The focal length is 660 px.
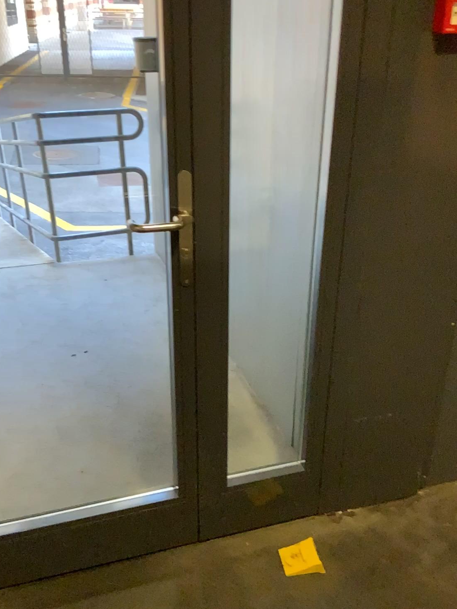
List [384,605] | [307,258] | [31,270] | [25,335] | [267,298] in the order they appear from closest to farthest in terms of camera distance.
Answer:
[384,605] < [307,258] < [267,298] < [25,335] < [31,270]

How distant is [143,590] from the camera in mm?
1850

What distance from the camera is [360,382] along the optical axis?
197 centimetres

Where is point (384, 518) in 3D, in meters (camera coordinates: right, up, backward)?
(0.51, -0.70, -2.13)

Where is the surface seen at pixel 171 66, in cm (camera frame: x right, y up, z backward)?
(-12, 52, -145)

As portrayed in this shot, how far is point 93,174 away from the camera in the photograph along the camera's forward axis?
12.5 ft

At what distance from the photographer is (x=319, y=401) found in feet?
6.40

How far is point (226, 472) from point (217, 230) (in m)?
0.80

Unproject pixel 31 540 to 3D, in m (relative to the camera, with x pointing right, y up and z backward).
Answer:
(-0.55, -0.66, -1.83)

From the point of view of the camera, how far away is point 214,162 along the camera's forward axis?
1539mm

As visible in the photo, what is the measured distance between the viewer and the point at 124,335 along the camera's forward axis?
3266 millimetres

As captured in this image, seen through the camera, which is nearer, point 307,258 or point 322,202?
point 322,202

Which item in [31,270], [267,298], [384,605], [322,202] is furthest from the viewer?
[31,270]

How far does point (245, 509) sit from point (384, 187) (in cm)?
106

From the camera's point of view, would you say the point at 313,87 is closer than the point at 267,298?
Yes

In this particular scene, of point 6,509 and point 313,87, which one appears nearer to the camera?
point 313,87

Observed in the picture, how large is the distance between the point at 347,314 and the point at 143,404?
3.84 feet

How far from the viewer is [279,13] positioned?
2.03m

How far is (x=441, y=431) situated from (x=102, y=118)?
99.0 inches

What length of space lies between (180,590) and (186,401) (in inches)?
21.7

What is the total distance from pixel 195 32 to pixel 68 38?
7.64 feet

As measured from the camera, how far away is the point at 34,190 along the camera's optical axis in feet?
11.7

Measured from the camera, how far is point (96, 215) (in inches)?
151
